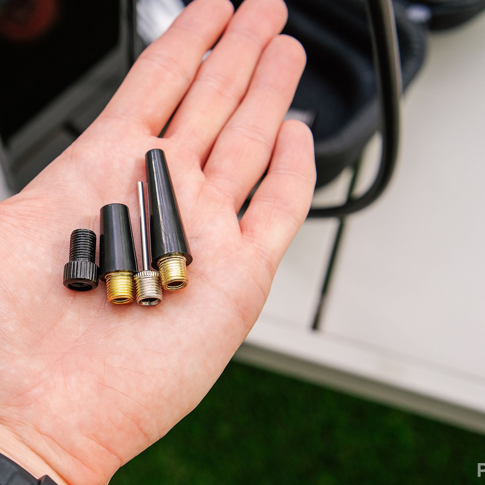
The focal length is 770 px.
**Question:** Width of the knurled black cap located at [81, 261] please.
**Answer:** 0.8 cm.

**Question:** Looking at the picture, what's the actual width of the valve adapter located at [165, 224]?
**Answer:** 1.0 cm.

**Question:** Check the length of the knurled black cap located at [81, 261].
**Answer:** 1.9 cm.

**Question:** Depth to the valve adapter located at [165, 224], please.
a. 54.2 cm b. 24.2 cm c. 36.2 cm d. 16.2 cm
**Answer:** b

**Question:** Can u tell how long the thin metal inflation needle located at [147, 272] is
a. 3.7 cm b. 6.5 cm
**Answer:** a

